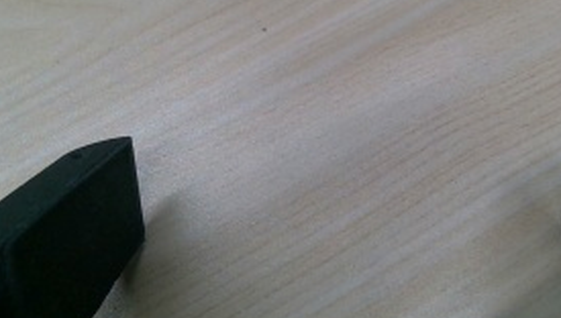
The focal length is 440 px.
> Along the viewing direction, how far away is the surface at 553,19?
0.179 meters
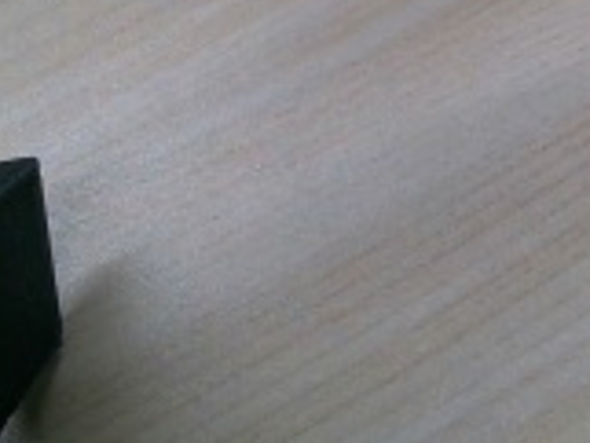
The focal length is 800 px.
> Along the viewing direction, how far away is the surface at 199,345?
0.154 meters
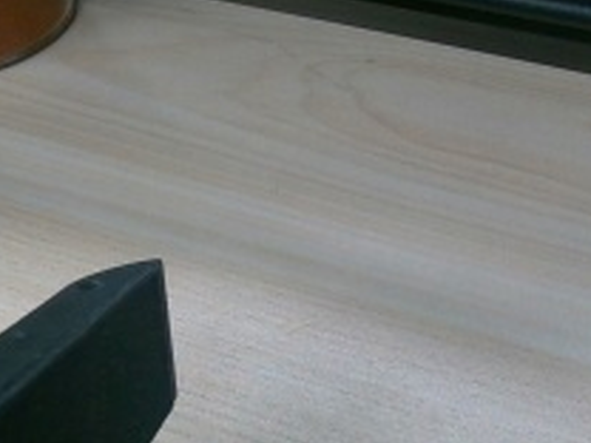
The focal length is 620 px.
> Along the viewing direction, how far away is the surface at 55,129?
0.172 meters
